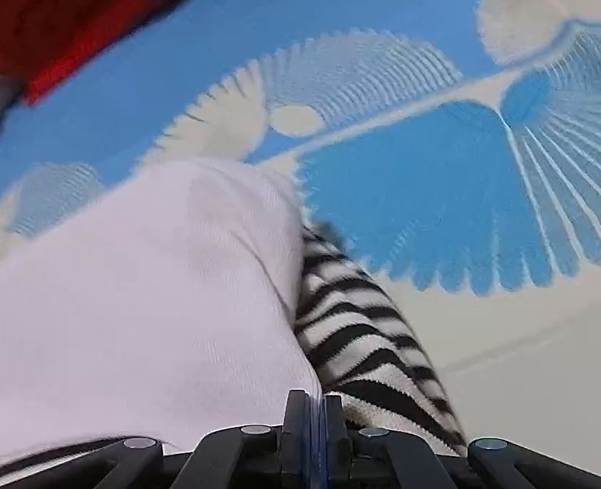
Question: What's the z-distance of the spot at 558,486 from the camera?
Answer: The spot at 558,486 has a depth from the camera of 7.2cm.

Question: Calculate the distance from the spot at 155,126 to the spot at 166,130.
Answer: A string stretched from the spot at 155,126 to the spot at 166,130 would measure 2.6cm.

Question: Need depth of the spot at 166,130 from the camera.
Answer: Looking through the camera, the spot at 166,130 is about 46.9cm away.

Question: How much distance lies between the spot at 253,126 and the spot at 547,8, point to point?
Answer: The distance of the spot at 253,126 from the spot at 547,8 is about 24.3cm.

Question: Can you tell how far the spot at 473,68 is from the camera?
Answer: In this image, the depth of the spot at 473,68 is roughly 33.4cm.

Question: Camera distance of the spot at 253,126?
Answer: Relative to the camera, the spot at 253,126 sits at a depth of 40.7cm.

Question: What's the 3D distance the spot at 473,68 to the spot at 558,486?
Answer: The spot at 473,68 and the spot at 558,486 sit about 31.5cm from each other.

